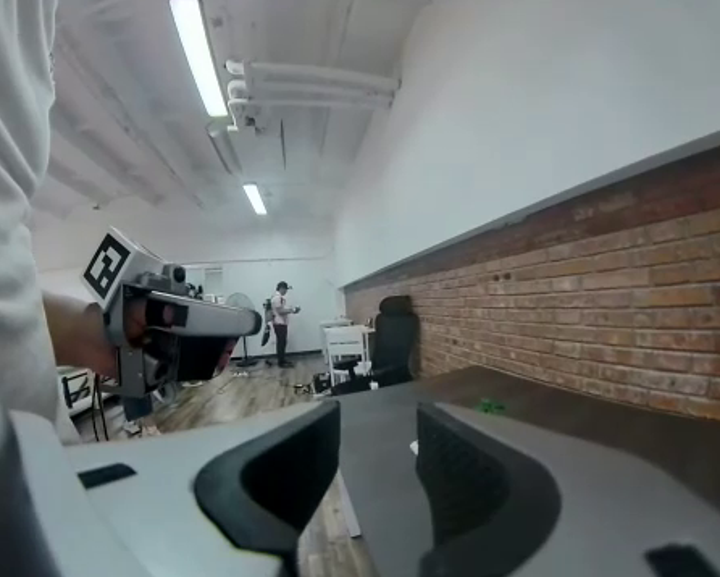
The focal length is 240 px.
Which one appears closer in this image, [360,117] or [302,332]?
[360,117]

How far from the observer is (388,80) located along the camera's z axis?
1.549 m

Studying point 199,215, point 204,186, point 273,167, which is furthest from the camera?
point 199,215

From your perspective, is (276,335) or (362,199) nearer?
(362,199)

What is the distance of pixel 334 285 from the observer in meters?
5.201

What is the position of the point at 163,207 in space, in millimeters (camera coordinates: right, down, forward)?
(-4620, -1848, 4743)

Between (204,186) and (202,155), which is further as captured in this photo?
(204,186)

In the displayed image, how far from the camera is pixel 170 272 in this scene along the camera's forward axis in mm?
241

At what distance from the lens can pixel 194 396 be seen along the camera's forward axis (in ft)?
9.325

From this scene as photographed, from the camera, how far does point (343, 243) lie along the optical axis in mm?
4293

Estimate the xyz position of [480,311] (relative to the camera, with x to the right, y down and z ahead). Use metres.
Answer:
(0.624, 0.120, 1.175)

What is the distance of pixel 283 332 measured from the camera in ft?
15.735

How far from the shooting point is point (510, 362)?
3.167ft

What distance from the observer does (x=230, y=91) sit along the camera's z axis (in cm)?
147.7

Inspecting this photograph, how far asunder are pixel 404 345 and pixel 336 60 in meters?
2.528

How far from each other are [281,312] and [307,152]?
3.027 m

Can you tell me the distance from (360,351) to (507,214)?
187.0 cm

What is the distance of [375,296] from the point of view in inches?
120.33

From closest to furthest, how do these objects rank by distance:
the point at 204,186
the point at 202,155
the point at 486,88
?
the point at 486,88
the point at 202,155
the point at 204,186

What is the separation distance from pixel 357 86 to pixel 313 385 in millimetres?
3272

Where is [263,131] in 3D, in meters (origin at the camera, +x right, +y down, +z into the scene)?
(-0.984, -1.559, 2.117)

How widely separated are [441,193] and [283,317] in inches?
167.30

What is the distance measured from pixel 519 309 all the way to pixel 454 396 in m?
0.466
